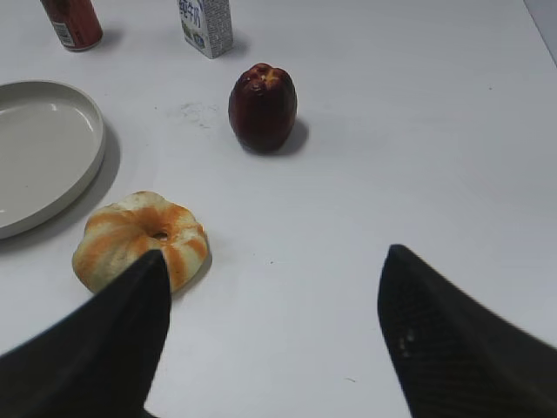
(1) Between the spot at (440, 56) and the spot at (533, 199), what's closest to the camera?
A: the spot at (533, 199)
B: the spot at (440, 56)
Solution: A
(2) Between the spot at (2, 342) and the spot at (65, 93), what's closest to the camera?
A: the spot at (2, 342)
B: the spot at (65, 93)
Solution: A
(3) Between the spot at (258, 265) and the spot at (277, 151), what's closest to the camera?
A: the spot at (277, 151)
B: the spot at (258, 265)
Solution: B
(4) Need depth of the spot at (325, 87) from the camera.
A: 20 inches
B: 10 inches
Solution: A
